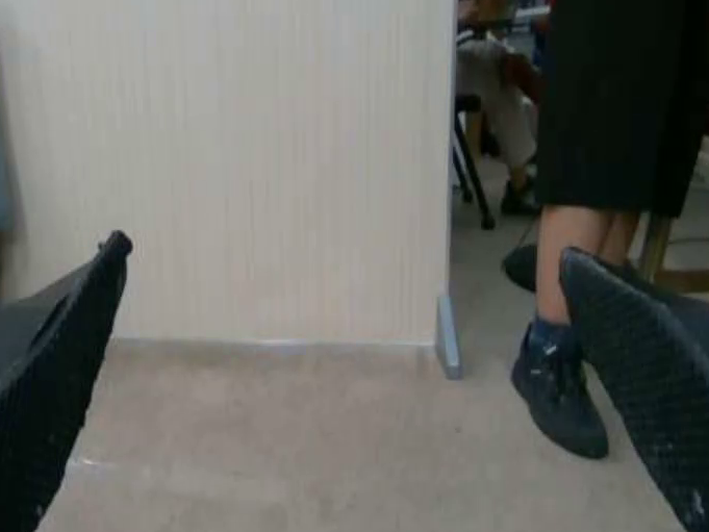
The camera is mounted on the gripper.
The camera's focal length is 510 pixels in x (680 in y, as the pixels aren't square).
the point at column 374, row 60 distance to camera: 114.3 centimeters
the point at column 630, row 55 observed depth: 86.3 centimeters
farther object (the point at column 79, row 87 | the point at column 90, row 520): The point at column 79, row 87
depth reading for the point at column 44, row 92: 115.7 centimeters
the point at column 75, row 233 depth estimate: 123.1 centimeters
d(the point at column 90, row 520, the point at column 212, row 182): 62.8 centimeters
